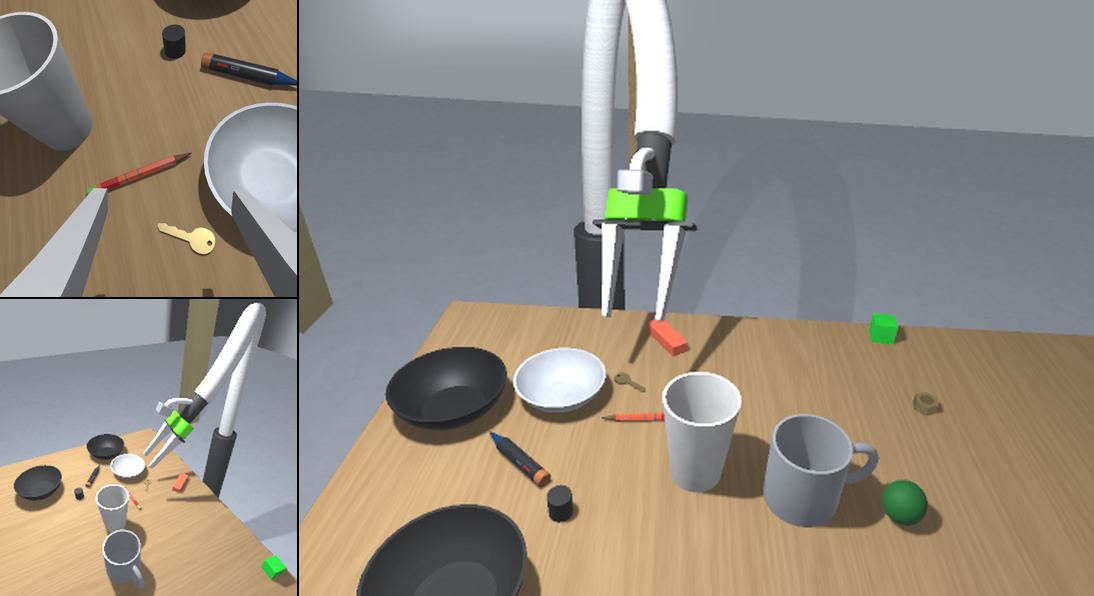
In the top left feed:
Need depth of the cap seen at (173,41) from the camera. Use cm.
28.7 cm
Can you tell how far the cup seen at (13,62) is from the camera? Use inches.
9.5 in
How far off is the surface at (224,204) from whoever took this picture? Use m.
0.203 m
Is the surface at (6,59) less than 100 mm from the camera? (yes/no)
no
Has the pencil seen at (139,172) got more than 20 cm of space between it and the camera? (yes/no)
yes
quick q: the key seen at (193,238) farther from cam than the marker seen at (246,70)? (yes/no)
no
